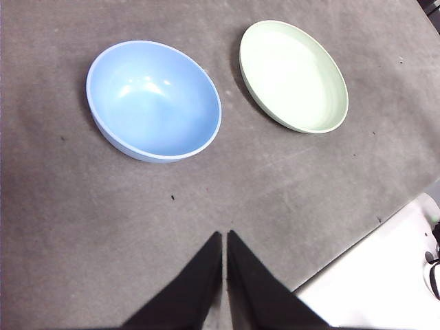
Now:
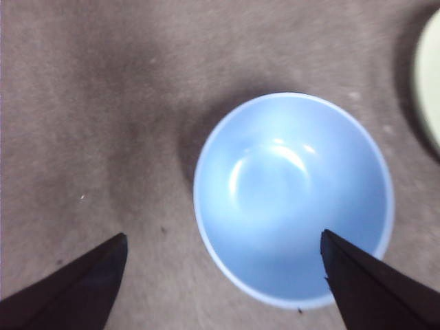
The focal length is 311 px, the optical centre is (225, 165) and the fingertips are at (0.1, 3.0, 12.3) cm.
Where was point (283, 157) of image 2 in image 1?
[151, 90]
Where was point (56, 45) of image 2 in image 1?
out of view
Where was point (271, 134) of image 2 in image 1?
[141, 71]
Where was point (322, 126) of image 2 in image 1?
[177, 68]
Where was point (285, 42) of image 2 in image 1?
[156, 33]
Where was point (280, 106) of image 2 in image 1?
[147, 50]
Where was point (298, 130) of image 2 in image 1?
[160, 70]
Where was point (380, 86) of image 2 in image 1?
[221, 68]
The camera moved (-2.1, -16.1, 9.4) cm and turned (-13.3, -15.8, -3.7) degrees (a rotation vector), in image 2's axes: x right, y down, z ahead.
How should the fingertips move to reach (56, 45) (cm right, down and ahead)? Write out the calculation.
Match in image 1: out of view, so can't triangulate
Depth: about 24.4 cm
Right of the camera: about -13.1 cm
Down from the camera: about -9.4 cm
Offset = (right, down, depth) - fingertips = (-13.1, -9.4, 24.4) - (0.1, 3.0, 12.3) = (-13.2, -12.4, 12.1) cm
Would the fingertips close on that exact spot? no
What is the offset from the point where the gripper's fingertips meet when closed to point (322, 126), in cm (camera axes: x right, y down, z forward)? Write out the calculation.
Match in image 1: (177, 68)
Lens distortion: small
With the camera's turn undone = (177, 68) rotated by (13.3, 15.8, 3.7) degrees = (273, -20)
Disparity in y = -20 - 126 = -146 px
Pixels from centre = -20 - 165 = -185 px
Depth = (focal length * move down - pixels from centre * move ahead) / disparity = (311 * (-16.1) - (-185) * 9.4) / (-146) = (-5007.1 - (-1739)) / (-146) = -3268.1 / (-146) = 22.4 cm
Right of the camera = (x - centre x) * depth / focal length = (322 - 225) * 22.4 / 311 = 7.0 cm
Down from the camera = (y - centre y) * depth / focal length = (126 - 165) * 22.4 / 311 = -2.8 cm
Offset = (right, down, depth) - fingertips = (7.0, -2.8, 22.4) - (0.1, 3.0, 12.3) = (6.9, -5.8, 10.1) cm
Would the fingertips close on that exact spot? no
